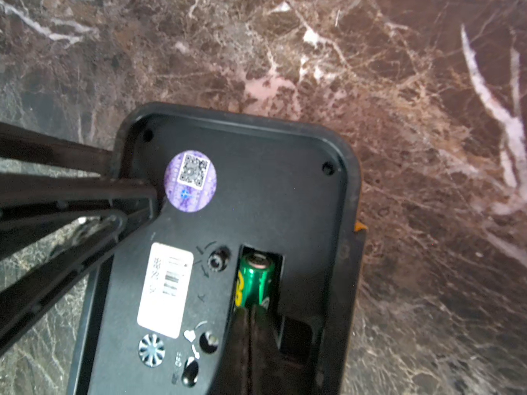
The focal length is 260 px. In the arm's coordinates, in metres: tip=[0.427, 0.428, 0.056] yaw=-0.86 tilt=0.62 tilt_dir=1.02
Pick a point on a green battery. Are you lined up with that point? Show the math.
Green battery: pixel (254, 277)
Spot straight below the gripper: (263, 287)
Gap right in the picture ≈ 0.002 m
Gap up in the picture ≈ 0.014 m
Picture right, in the arm's axes = (cos(yaw), sin(yaw)) = (cos(-0.86), sin(-0.86)) = (0.652, -0.758)
Picture up, in the arm's axes = (-sin(yaw), cos(yaw)) = (0.758, 0.652)
Move = gap right · picture right + gap up · picture up = 0.002 · (0.652, -0.758) + 0.014 · (0.758, 0.652) = (0.012, 0.008) m
Target = tip + move = (0.427, 0.428) + (0.012, 0.008) = (0.439, 0.436) m
Length of the move = √(0.012² + 0.008²) = 0.014 m
Lined up (within 0.02 m)? 0.014 < 0.02, so yes
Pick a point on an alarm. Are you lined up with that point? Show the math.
Alarm: pixel (261, 181)
Spot straight below the gripper: (263, 287)
Gap right in the picture ≈ 0.004 m
Gap up in the picture ≈ 0.047 m
Picture right, in the arm's axes = (cos(yaw), sin(yaw)) = (cos(-0.86), sin(-0.86)) = (0.652, -0.758)
Picture up, in the arm's axes = (-sin(yaw), cos(yaw)) = (0.758, 0.652)
Move = gap right · picture right + gap up · picture up = 0.004 · (0.652, -0.758) + 0.047 · (0.758, 0.652) = (0.038, 0.028) m
Target = tip + move = (0.427, 0.428) + (0.038, 0.028) = (0.465, 0.456) m
Length of the move = √(0.038² + 0.028²) = 0.047 m
Lined up (within 0.02 m)? 0.047 ≥ 0.02, so no
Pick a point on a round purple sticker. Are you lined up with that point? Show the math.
Round purple sticker: pixel (190, 181)
Spot straight below the gripper: (263, 287)
Gap right in the picture ≈ -0.025 m
Gap up in the picture ≈ 0.048 m
Picture right, in the arm's axes = (cos(yaw), sin(yaw)) = (cos(-0.86), sin(-0.86)) = (0.652, -0.758)
Picture up, in the arm's axes = (-sin(yaw), cos(yaw)) = (0.758, 0.652)
Move = gap right · picture right + gap up · picture up = -0.025 · (0.652, -0.758) + 0.048 · (0.758, 0.652) = (0.020, 0.050) m
Target = tip + move = (0.427, 0.428) + (0.020, 0.050) = (0.447, 0.478) m
Length of the move = √(0.020² + 0.050²) = 0.054 m
Lined up (within 0.02 m)? 0.054 ≥ 0.02, so no
